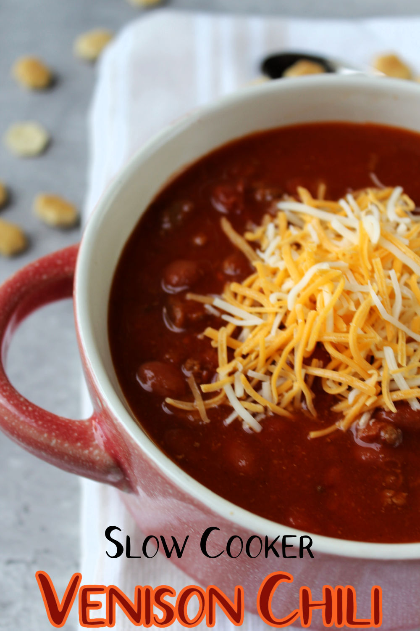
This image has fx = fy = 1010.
camera-to-kidney bean @ (x=161, y=378) distance (cm) = 29.4
the kidney bean @ (x=161, y=378) to pixel (x=320, y=482) dist (cm) = 5.5
pixel (x=322, y=334) range from camera (cm) = 28.8
